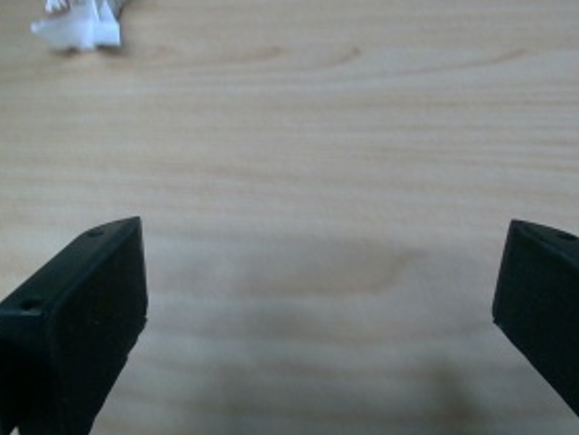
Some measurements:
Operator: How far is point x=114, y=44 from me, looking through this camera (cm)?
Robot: 19.9 cm.
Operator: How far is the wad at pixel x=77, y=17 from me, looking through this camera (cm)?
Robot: 18.5 cm.
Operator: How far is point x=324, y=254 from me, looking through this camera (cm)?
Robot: 13.5 cm.
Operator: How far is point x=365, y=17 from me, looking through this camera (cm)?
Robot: 20.1 cm.
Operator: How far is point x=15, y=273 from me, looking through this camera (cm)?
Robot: 13.6 cm.
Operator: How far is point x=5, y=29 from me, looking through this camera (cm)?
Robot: 21.0 cm.
